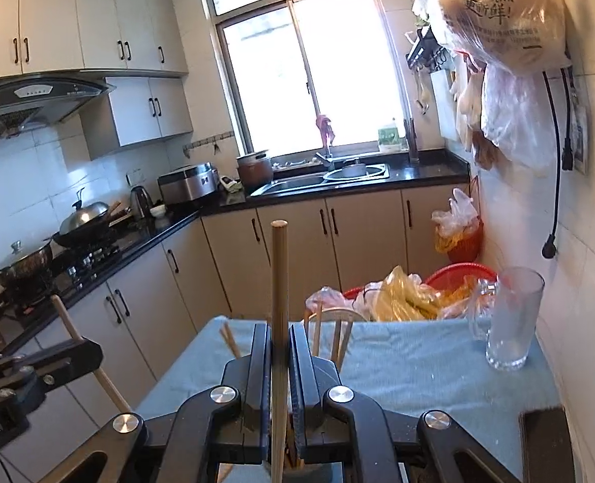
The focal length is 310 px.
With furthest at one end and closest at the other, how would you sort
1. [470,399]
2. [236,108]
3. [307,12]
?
[236,108] > [307,12] > [470,399]

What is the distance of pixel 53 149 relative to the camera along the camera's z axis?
1.253m

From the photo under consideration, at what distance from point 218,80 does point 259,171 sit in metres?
0.746

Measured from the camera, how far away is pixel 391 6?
144.5cm

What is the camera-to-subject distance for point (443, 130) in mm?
1484

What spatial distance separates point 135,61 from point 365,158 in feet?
4.927

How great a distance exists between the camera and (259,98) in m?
2.006

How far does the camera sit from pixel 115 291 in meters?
1.087

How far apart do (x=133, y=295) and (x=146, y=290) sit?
81 mm

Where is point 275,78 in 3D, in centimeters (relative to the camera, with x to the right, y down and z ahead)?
(-13.0, -111.5, 192.3)

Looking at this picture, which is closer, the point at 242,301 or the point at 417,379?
the point at 417,379

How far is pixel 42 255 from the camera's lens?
0.922 m

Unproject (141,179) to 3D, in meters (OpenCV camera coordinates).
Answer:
(-1.066, -0.438, 1.936)

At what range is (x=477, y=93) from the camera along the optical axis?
0.701 m

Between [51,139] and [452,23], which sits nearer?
[452,23]

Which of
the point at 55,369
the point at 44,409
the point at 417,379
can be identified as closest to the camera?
the point at 55,369

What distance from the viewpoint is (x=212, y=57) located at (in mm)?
1838

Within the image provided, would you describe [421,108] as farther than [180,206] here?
No

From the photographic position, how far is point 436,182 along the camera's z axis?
1.302m

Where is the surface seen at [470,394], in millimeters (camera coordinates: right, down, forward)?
(263, 224, 374)

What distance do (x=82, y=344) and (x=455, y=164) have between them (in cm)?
166.4

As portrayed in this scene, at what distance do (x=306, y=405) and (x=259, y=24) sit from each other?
91.94 inches

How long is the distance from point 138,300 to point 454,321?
47.18 inches
